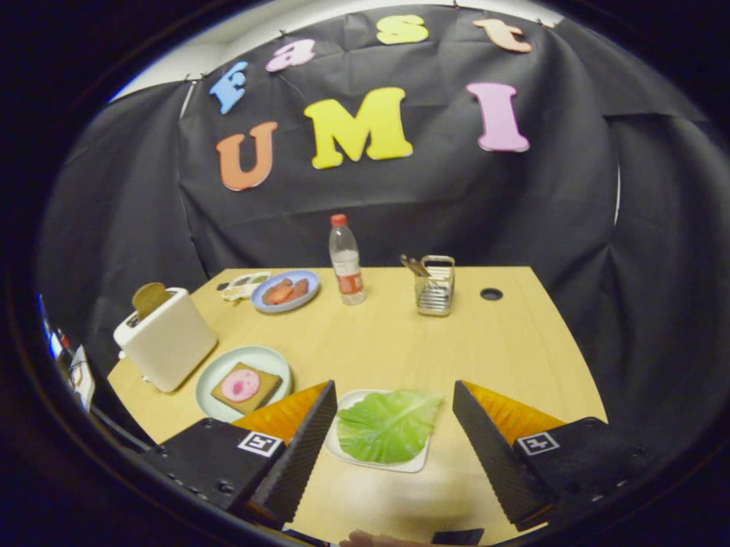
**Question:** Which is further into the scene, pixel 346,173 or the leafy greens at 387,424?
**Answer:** Pixel 346,173 is further away.

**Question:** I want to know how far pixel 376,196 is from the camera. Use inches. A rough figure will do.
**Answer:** That's 30in.

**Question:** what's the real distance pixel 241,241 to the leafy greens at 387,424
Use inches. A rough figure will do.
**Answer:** Close to 39in.

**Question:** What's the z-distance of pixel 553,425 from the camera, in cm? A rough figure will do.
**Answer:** I'd estimate 6cm.

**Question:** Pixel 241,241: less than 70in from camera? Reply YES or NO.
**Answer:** YES

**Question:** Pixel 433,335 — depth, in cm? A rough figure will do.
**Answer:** About 43cm from the camera.

